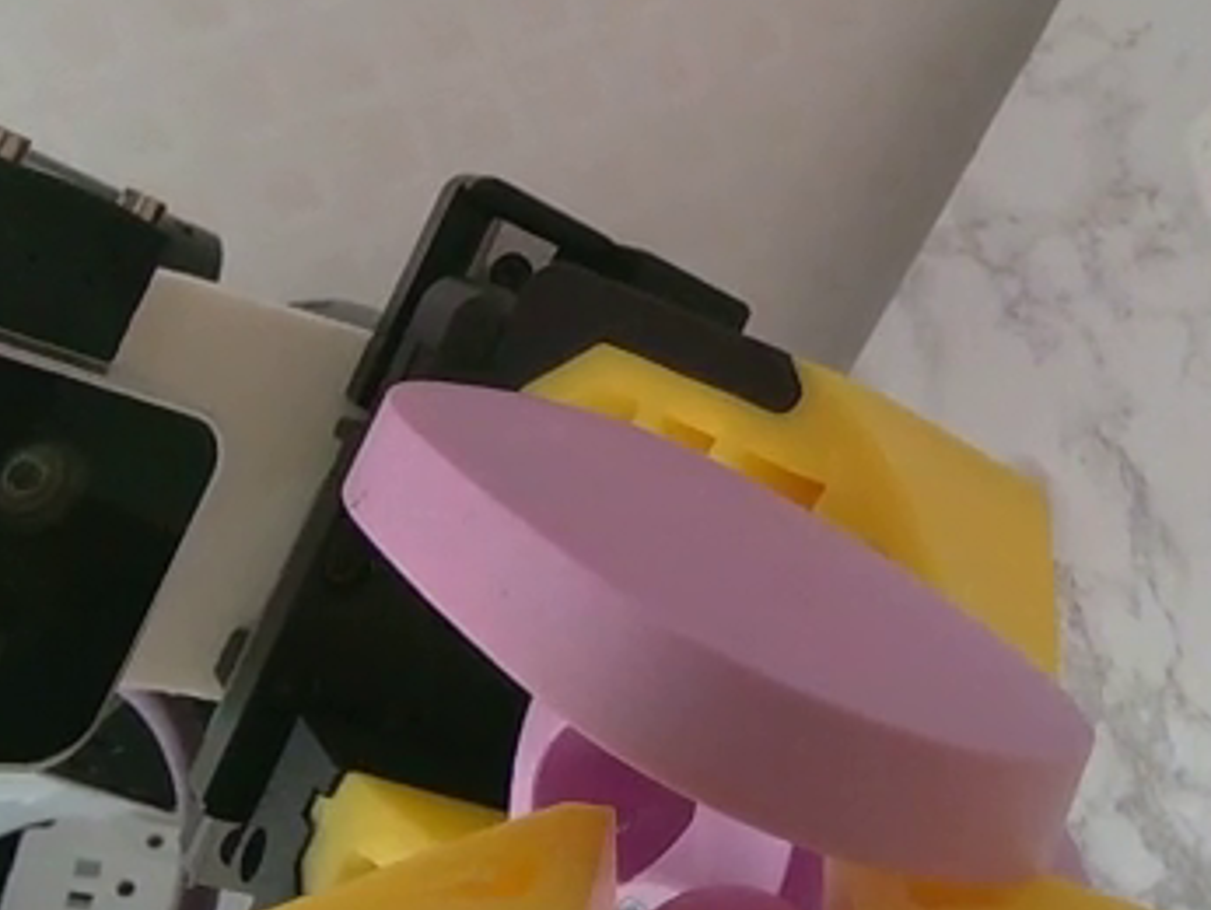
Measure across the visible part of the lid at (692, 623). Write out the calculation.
True size ~ 5.1 cm
Edge pixels: (366, 441), (1062, 831)
Size in pixels = sqrt((1062 - 366)**2 + (831 - 441)**2) = 798 px
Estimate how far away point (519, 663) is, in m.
0.08
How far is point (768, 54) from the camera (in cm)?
73.9
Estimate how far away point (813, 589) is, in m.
0.09
